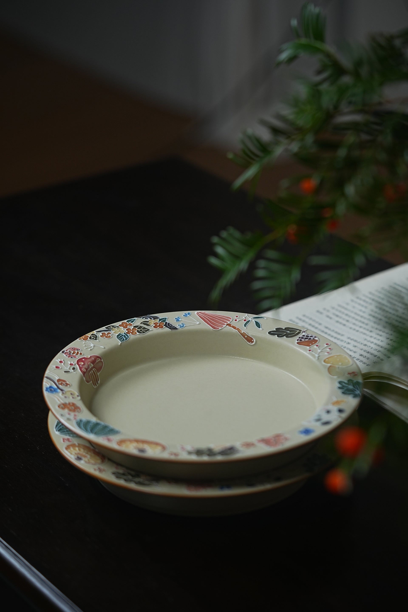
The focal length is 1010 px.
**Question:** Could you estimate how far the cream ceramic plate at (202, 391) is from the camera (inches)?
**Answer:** About 27.4 in.

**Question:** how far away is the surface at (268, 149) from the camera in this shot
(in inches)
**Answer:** About 22.5 in.

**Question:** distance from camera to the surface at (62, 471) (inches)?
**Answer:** About 28.2 in.

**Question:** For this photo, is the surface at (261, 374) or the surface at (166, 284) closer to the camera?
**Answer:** The surface at (261, 374).

